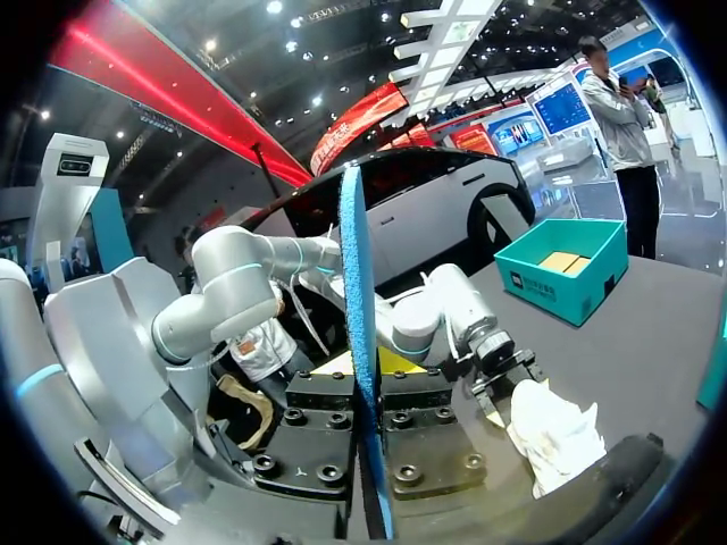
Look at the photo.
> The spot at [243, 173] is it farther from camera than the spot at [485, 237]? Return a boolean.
true
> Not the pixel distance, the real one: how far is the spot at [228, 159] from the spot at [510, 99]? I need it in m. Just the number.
8.79
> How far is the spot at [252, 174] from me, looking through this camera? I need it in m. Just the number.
5.46
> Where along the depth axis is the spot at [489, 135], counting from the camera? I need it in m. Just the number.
5.72
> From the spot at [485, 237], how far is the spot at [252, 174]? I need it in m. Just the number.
5.60
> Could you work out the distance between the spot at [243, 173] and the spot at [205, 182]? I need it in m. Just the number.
1.15
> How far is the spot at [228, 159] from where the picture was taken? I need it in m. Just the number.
5.12
